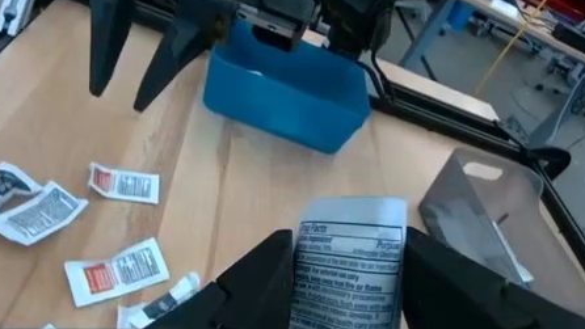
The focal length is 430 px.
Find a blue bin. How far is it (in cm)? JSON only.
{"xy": [291, 92], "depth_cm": 44.2}
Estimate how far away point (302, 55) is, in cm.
53.3
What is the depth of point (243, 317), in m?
0.06
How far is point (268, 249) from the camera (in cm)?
9.0
